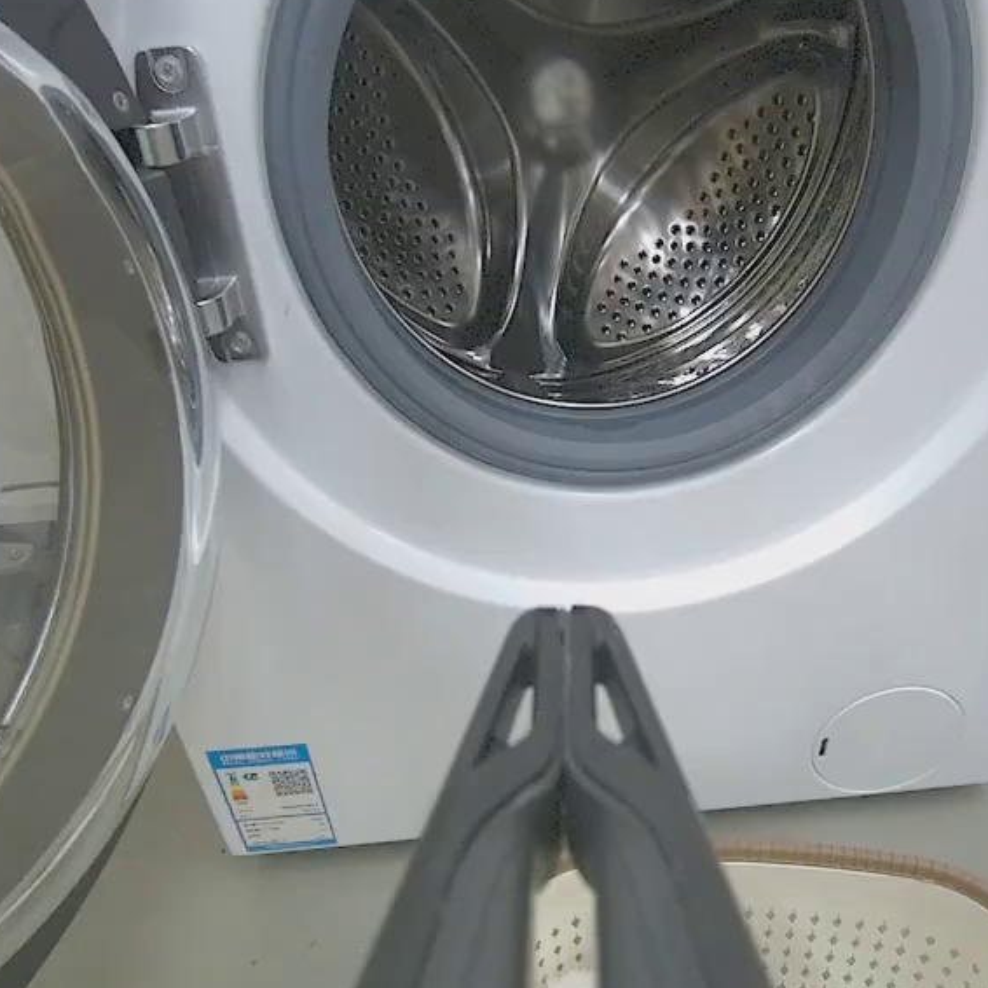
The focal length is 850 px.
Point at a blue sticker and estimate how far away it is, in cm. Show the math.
Pixel: (267, 775)
Edges: (227, 811), (319, 784)
Size in pixels = √((319 − 227)² + (811 − 784)²) = 96 px
Real size ≈ 7.2 cm
Depth = focal length × real size ÷ size in pixels = 850 × 7.2 ÷ 96 = 63.8 cm
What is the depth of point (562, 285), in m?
0.804
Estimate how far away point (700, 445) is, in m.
0.495
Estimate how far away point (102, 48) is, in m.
0.323
